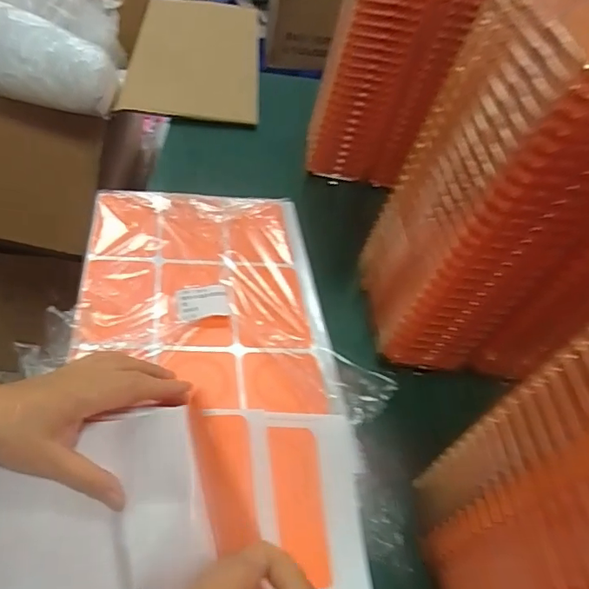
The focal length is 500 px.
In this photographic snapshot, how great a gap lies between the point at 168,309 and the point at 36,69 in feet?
1.33

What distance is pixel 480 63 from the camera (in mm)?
396

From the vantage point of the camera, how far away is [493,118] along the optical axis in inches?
14.66

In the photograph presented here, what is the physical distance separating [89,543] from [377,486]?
215 millimetres

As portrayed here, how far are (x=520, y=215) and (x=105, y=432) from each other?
328 millimetres

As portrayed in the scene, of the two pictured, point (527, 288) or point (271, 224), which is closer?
point (527, 288)

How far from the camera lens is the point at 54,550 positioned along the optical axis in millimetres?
306

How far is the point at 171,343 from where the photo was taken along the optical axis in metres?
0.43

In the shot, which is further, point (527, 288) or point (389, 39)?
point (389, 39)

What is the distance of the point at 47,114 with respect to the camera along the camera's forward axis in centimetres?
69.2

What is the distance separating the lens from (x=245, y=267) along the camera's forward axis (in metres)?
0.53

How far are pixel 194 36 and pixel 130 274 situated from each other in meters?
0.73

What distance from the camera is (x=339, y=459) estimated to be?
0.39m

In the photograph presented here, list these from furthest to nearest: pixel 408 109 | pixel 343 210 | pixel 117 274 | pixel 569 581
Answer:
1. pixel 343 210
2. pixel 408 109
3. pixel 117 274
4. pixel 569 581

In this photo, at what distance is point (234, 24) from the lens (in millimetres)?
1037

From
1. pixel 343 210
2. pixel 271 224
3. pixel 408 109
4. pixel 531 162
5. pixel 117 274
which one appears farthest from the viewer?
pixel 343 210

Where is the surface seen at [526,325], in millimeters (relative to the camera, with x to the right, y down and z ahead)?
(176, 25, 435)

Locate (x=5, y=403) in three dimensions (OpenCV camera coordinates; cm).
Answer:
(-20.2, 7.6, 31.9)

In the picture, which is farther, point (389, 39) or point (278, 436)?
point (389, 39)

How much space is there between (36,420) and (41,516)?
6.6 centimetres

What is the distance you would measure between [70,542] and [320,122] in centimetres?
56.0

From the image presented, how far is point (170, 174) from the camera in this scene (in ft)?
2.59

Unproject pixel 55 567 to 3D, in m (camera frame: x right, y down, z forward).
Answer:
(-0.156, 0.178, 0.301)
